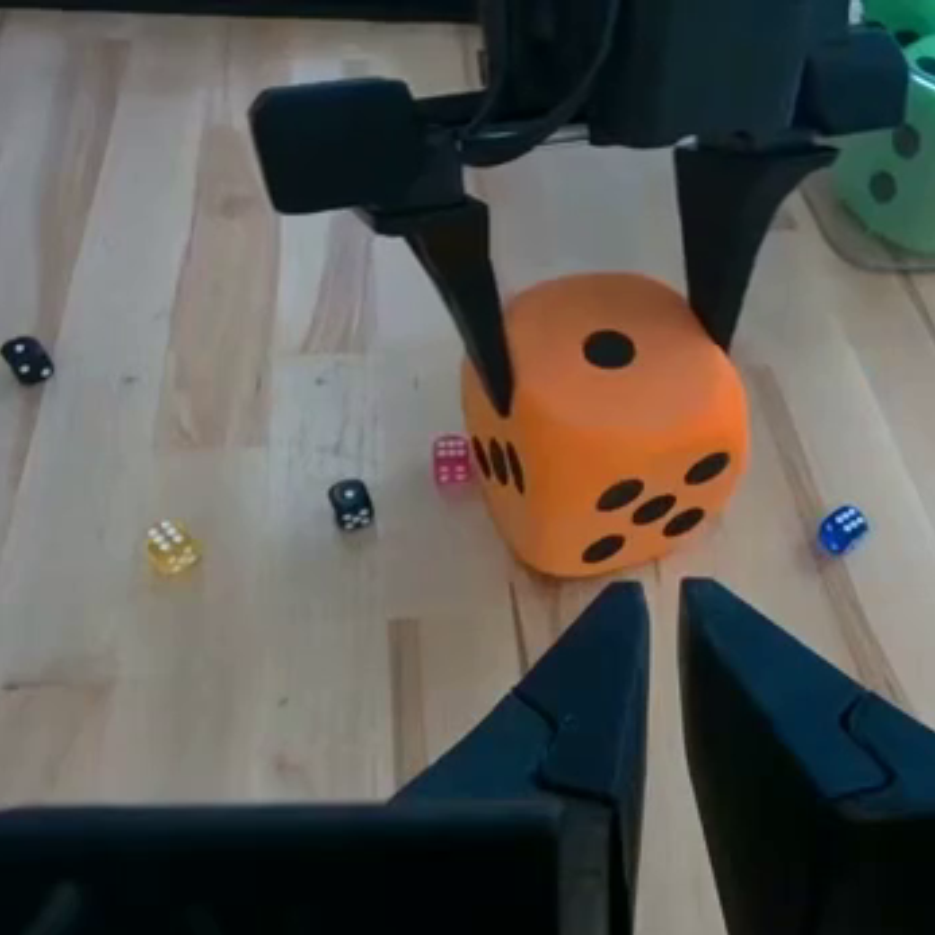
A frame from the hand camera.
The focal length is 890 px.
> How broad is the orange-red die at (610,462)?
~90 mm
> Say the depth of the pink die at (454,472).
~345 mm
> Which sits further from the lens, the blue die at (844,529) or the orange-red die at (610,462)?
The blue die
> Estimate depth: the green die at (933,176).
~414 mm
